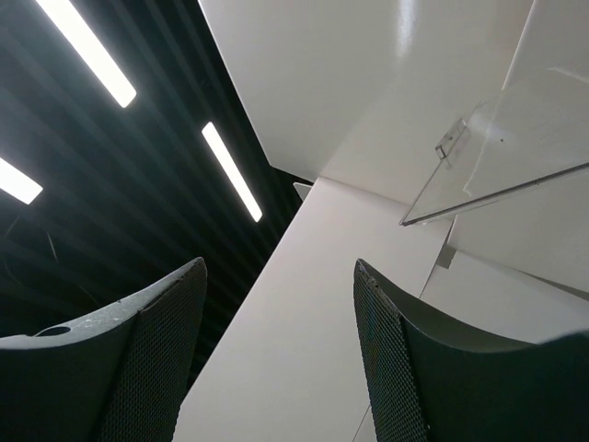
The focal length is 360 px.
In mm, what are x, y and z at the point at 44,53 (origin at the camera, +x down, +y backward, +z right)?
(-669, -1380, -969)

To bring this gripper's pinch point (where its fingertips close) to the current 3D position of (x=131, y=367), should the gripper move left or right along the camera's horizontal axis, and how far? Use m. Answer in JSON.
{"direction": "left", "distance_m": 0.031}

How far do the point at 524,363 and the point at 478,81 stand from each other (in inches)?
27.16

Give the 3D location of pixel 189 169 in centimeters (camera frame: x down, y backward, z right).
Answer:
(-35.8, -227.6, -66.8)

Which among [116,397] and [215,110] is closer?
[116,397]

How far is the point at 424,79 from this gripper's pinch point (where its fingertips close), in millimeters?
648

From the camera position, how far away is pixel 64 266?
1.749m

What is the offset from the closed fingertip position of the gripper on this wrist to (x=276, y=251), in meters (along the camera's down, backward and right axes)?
(0.064, -1.002, -0.052)

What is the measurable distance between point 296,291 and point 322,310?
99 millimetres

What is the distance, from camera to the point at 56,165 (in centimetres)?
155.5

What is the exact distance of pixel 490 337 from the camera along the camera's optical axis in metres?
0.074

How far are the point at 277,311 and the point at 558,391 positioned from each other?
104.4 cm

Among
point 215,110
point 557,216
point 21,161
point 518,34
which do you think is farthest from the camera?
point 215,110

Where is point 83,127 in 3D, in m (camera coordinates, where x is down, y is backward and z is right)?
(-0.444, -1.602, -0.950)

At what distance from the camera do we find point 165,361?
0.102 meters

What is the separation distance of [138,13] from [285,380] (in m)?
1.701

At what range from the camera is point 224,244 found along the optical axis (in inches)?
114.20

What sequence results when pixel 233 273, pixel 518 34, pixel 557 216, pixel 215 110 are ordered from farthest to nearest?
pixel 233 273 → pixel 215 110 → pixel 557 216 → pixel 518 34

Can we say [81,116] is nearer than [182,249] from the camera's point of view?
Yes

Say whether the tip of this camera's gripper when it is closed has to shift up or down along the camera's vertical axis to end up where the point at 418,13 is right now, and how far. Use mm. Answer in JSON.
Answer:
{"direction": "up", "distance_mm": 358}

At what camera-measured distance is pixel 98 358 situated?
68 mm

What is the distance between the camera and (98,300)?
6.536ft

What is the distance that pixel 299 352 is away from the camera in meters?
0.980

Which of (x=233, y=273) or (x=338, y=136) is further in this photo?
(x=233, y=273)

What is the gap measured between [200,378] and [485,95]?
980mm

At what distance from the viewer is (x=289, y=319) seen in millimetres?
1032

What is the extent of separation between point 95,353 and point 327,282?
100.5 centimetres
